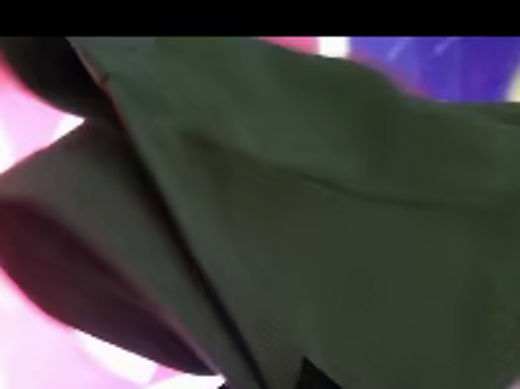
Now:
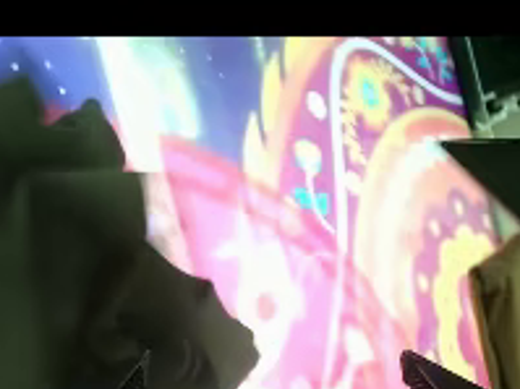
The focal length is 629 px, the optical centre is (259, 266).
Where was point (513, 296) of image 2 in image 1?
out of view
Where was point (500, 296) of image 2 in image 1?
out of view
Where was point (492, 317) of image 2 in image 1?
out of view
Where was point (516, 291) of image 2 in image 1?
out of view
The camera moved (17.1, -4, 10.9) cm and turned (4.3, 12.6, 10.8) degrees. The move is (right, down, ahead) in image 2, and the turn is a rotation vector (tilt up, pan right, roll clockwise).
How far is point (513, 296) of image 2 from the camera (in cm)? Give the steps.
In image 1: out of view, so can't triangulate
Depth ≈ 72.6 cm
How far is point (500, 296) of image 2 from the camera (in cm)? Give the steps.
In image 1: out of view, so can't triangulate
Depth ≈ 71.7 cm
